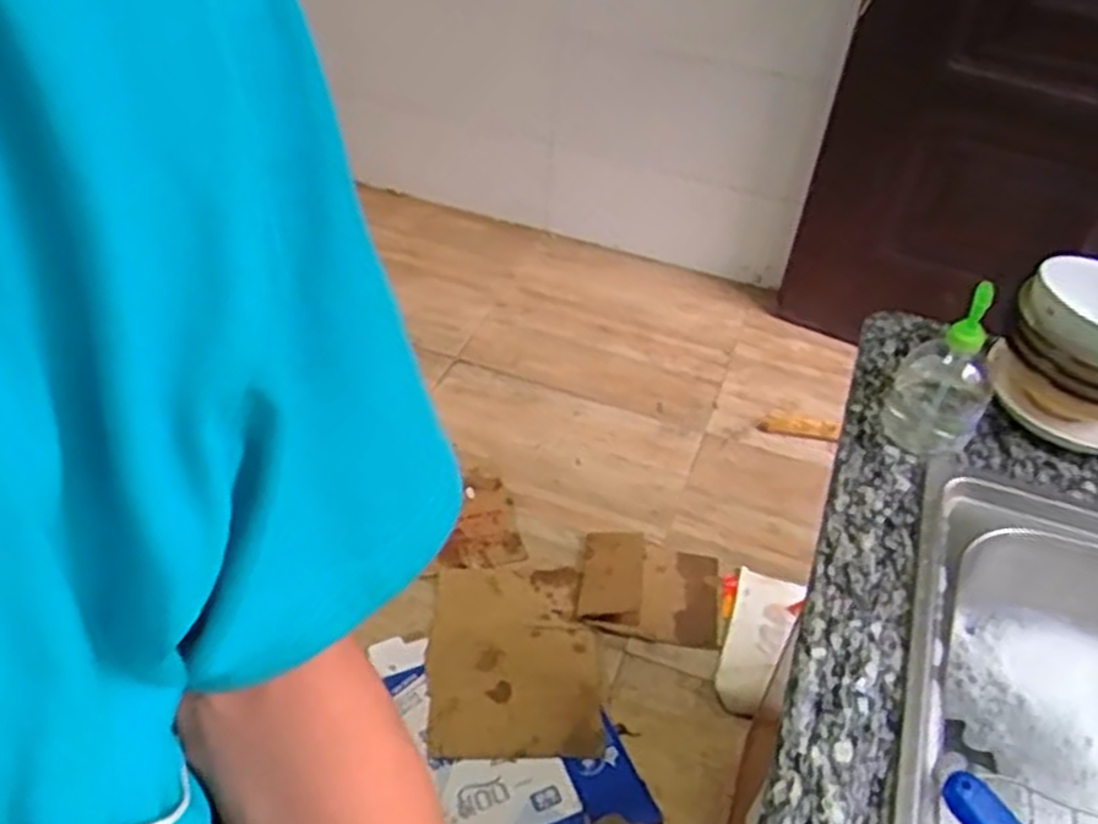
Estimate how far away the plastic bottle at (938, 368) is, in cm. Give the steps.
Edges: (991, 282), (910, 454)
Actual size ≈ 18.1 cm
Apparent size = √((991 - 910)² + (454 - 282)²) = 190 px
Focal length ≈ 920 px
Depth = focal length × actual size / apparent size = 920 × 18.1 / 190 = 87.6 cm
